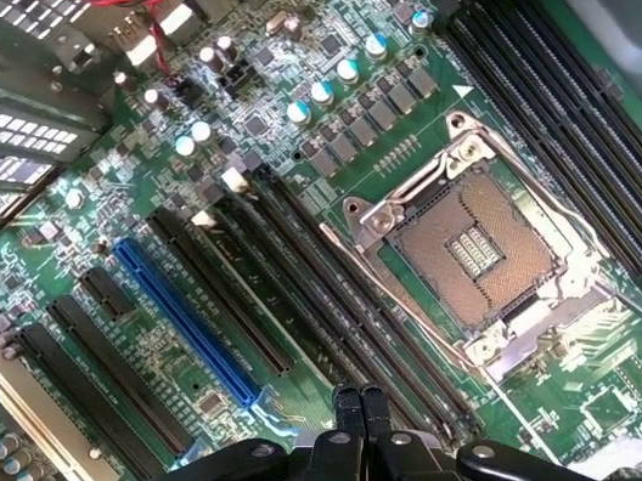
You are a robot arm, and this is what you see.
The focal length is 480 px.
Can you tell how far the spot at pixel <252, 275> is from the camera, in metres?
0.193 metres
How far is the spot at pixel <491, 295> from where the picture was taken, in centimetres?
20.2 centimetres
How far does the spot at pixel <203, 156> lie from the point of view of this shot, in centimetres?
21.0 centimetres
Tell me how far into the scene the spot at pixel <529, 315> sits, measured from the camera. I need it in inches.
7.8 inches
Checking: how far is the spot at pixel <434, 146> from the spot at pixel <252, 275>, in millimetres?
93 millimetres
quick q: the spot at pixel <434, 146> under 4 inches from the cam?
No
